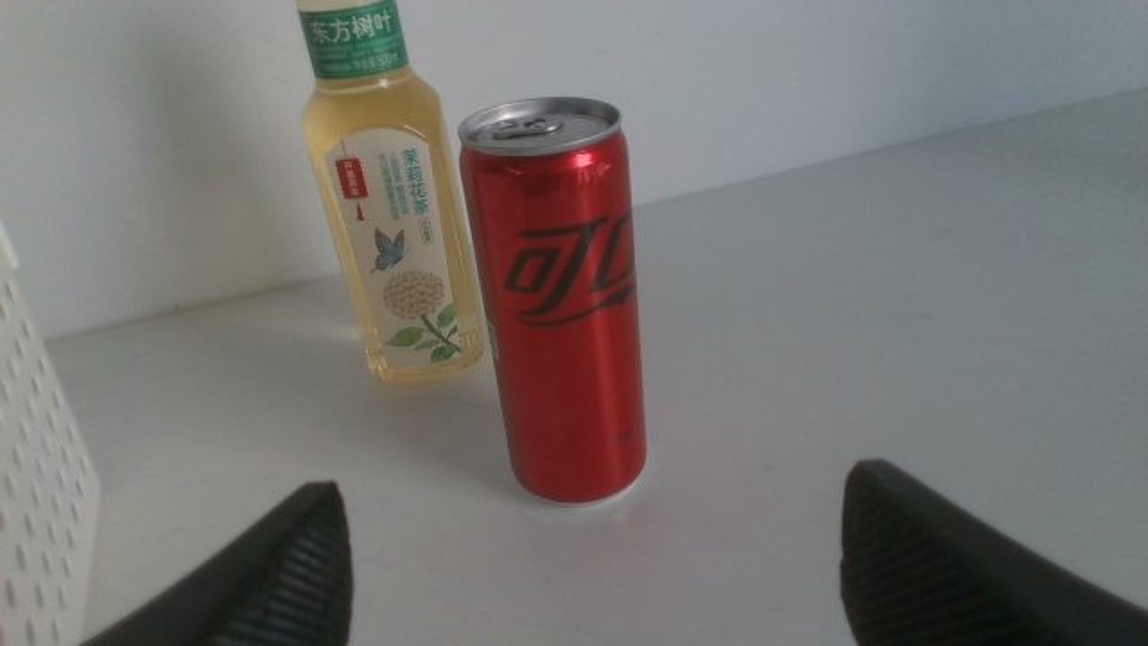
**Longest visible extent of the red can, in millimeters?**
about 153 mm

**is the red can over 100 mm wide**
no

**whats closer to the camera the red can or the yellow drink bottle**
the red can

